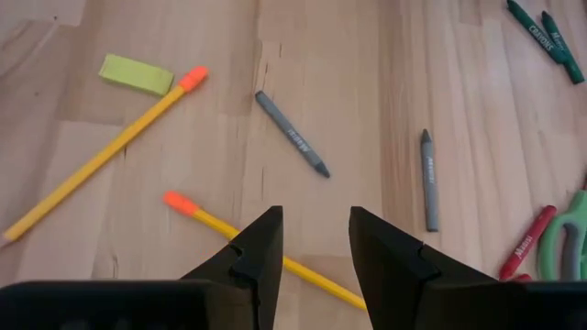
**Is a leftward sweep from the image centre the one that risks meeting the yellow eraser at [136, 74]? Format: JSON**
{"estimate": "yes"}

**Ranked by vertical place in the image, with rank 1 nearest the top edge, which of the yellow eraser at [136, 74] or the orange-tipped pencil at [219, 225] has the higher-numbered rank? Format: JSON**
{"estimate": "the orange-tipped pencil"}

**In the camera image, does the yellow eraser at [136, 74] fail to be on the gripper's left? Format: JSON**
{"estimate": "no"}

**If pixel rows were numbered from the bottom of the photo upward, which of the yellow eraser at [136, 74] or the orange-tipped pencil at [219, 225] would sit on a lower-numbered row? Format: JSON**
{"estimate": "the orange-tipped pencil"}

